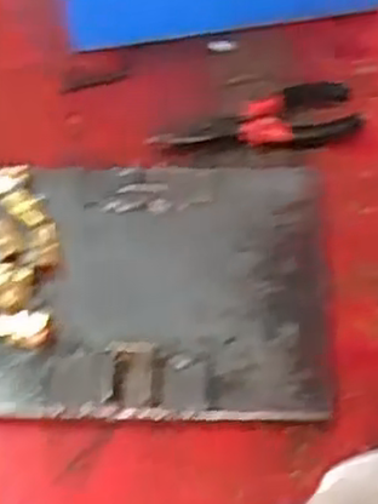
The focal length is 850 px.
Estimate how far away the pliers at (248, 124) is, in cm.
64.4
